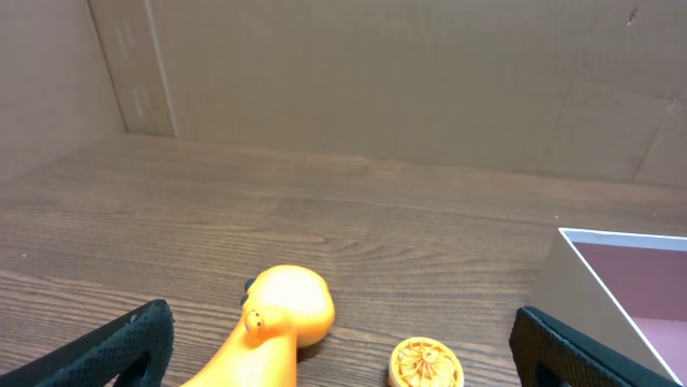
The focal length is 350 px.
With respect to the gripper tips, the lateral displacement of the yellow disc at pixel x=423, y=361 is 2 in to the right.
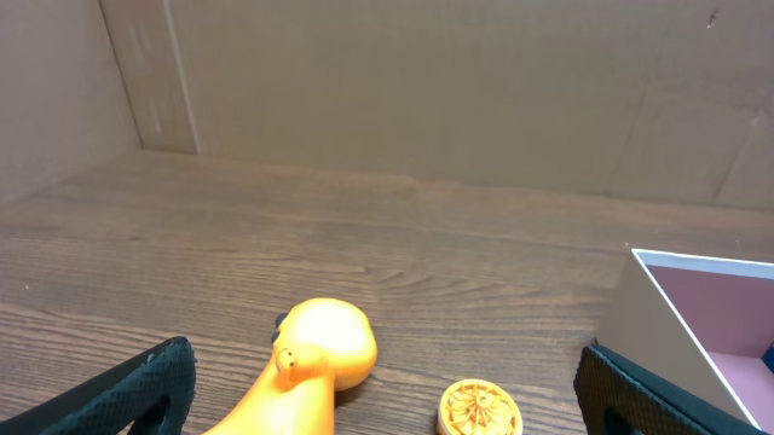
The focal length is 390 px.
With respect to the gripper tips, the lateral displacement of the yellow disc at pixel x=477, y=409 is 2 in to the right.
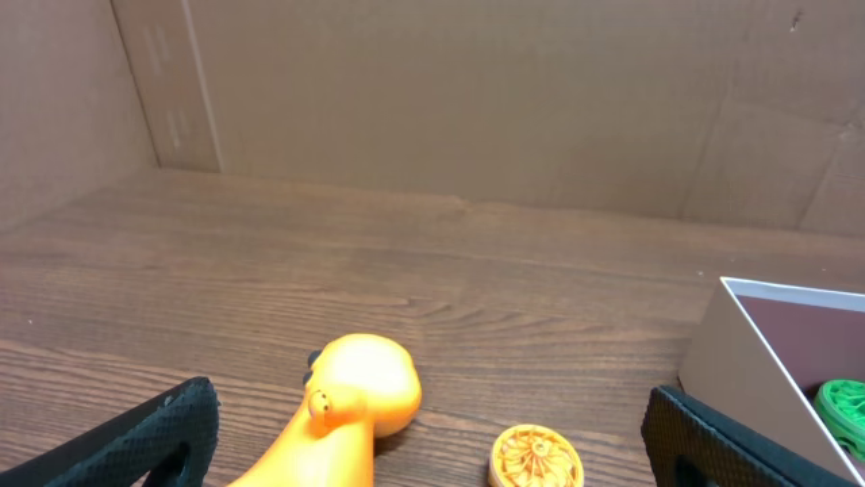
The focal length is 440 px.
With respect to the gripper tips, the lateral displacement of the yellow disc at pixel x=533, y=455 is 2 in to the right.
